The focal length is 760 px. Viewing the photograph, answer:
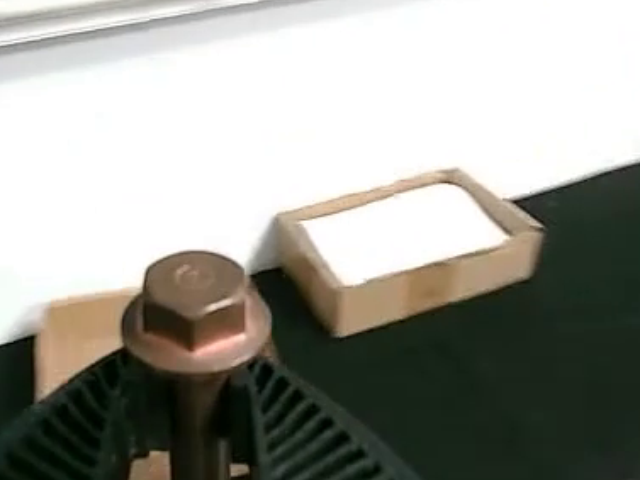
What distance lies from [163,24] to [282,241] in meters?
0.208

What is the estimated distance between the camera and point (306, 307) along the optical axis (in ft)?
1.948

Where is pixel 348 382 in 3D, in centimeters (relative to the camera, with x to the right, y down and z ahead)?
(2.0, 9.9, 53.5)

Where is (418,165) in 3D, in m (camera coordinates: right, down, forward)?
(0.085, -0.065, 0.673)

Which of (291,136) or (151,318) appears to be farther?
(291,136)

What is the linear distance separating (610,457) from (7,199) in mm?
422

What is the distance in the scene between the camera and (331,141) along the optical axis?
61.4 centimetres

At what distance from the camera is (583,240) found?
0.666 meters

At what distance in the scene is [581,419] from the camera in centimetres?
51.7

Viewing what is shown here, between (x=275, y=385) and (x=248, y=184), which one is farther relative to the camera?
(x=248, y=184)

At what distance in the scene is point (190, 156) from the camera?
0.557 m

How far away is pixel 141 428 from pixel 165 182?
454 mm

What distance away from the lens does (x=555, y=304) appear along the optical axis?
1.979 ft

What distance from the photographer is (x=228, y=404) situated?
0.117 metres

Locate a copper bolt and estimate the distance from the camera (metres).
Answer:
(199, 318), 0.108 metres

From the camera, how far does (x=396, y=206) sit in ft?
2.083

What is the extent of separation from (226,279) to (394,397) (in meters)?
0.432

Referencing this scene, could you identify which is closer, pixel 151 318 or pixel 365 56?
pixel 151 318
